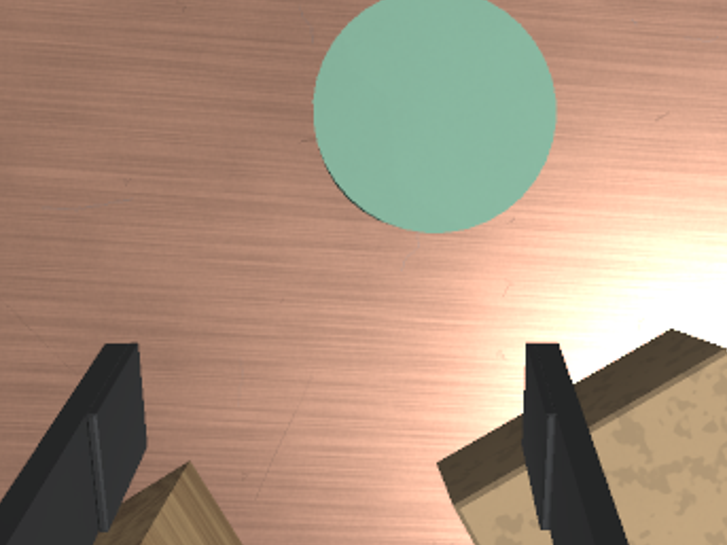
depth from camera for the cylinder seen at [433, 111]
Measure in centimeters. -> 16.2 cm
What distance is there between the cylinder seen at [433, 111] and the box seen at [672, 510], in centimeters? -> 7.8 cm
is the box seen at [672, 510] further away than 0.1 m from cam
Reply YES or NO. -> YES
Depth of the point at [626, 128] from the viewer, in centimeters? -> 19.0 cm
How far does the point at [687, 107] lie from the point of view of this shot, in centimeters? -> 19.0 cm
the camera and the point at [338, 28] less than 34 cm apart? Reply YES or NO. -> YES
